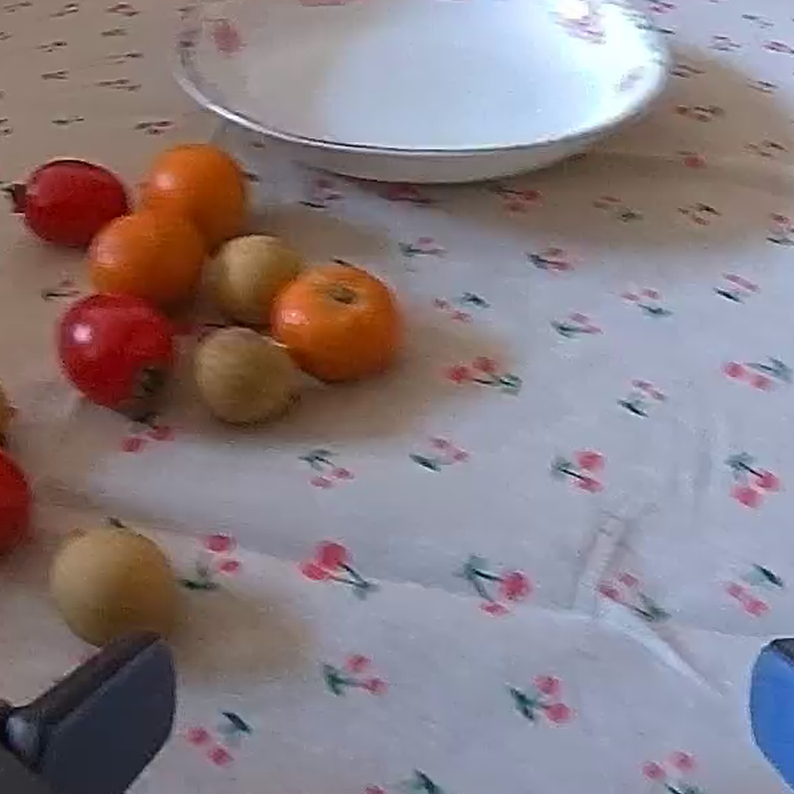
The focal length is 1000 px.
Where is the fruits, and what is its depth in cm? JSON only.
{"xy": [111, 348], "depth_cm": 24.3}
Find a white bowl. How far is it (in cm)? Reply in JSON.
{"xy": [426, 73], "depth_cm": 37.8}
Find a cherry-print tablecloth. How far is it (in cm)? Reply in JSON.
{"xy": [720, 426], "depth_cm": 26.3}
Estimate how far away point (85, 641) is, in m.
0.208
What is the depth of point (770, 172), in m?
0.347
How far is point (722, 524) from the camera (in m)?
0.240
